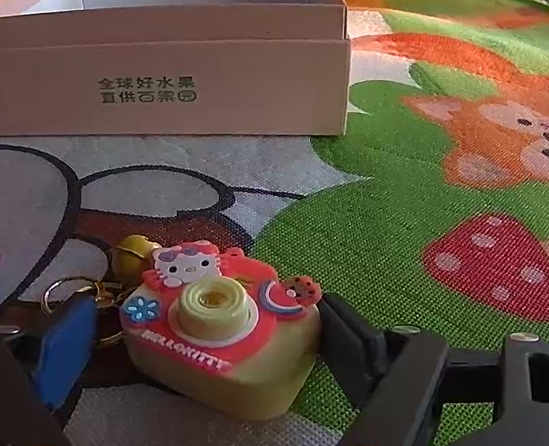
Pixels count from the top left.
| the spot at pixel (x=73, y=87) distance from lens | 10 in. |
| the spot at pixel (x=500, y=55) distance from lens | 15 in. |
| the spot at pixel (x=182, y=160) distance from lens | 10 in. |
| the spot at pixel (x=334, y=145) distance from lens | 10 in. |
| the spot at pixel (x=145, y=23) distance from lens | 9 in. |
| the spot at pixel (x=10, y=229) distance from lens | 8 in. |
